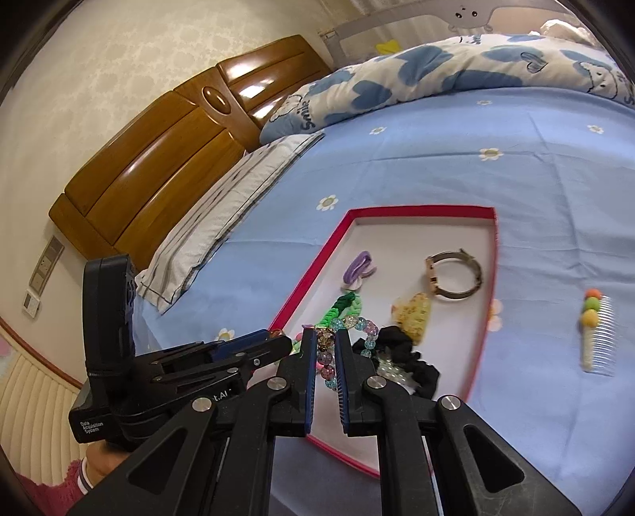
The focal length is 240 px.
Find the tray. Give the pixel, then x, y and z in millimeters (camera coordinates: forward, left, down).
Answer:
(420,208), at (294, -127, -83)

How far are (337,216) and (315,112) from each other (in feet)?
2.071

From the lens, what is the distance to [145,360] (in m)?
0.146

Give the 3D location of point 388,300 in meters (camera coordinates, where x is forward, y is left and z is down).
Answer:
(0.255, -0.071, 0.030)

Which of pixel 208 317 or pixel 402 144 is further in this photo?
pixel 402 144

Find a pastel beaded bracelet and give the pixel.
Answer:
[359, 324]

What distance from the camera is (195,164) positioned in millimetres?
867

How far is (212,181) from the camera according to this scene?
0.928 meters

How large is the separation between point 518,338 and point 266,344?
0.214 m

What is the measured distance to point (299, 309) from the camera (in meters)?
0.300

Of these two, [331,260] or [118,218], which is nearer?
[331,260]

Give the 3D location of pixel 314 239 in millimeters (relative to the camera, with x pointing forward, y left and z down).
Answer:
(398, 13, -55)

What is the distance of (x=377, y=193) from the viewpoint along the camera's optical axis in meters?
0.396

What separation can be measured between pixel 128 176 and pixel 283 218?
0.754m

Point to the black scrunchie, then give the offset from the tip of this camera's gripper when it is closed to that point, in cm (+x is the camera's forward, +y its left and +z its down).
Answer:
(412, 357), offset (4.9, -7.1, 3.1)

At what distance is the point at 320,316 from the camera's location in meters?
0.287

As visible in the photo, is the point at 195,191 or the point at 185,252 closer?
the point at 185,252

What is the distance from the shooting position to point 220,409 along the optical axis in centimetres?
6.7

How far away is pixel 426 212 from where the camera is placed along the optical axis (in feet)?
0.958

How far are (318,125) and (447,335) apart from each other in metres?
0.887
